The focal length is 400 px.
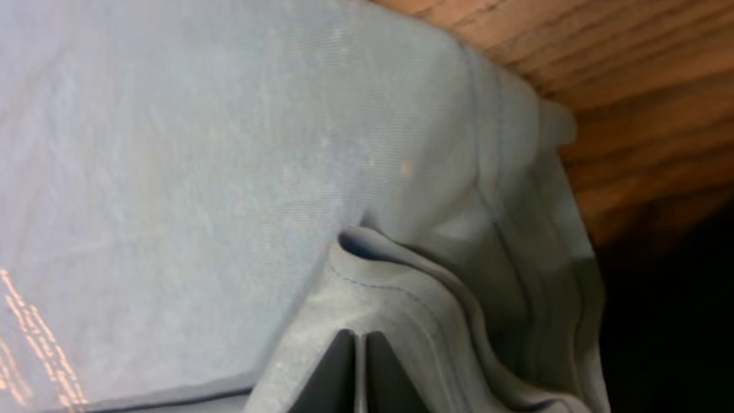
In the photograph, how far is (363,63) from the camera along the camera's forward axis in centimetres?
11.6

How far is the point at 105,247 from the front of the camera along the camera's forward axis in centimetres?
17.5

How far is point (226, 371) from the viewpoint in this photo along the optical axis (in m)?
0.17

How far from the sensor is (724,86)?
0.09 meters

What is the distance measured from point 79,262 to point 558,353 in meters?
0.20

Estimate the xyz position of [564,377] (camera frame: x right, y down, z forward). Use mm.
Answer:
(58, 50, 118)

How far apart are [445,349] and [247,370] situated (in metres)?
0.09

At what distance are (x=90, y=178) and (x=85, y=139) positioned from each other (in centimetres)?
1.7

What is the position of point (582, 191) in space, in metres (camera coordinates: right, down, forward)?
(0.059, -0.004, 0.109)

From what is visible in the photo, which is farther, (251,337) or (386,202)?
(251,337)

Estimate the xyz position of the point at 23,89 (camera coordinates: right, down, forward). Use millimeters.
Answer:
(-145, -50, 164)

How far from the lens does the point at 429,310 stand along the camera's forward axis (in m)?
0.13

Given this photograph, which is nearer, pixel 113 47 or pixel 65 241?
pixel 113 47

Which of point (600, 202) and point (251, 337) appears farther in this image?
point (251, 337)

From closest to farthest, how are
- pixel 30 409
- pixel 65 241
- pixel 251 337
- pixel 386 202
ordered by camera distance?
pixel 386 202 → pixel 251 337 → pixel 65 241 → pixel 30 409

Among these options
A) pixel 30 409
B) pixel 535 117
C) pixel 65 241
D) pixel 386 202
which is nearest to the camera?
pixel 535 117

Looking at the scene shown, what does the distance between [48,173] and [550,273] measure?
0.21m

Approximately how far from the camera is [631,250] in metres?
0.11

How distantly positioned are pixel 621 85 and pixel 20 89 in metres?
0.22

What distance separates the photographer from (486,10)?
0.10 meters

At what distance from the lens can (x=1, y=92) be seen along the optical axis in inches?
6.64

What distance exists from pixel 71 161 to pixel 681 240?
0.721ft

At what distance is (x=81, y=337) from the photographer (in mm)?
198
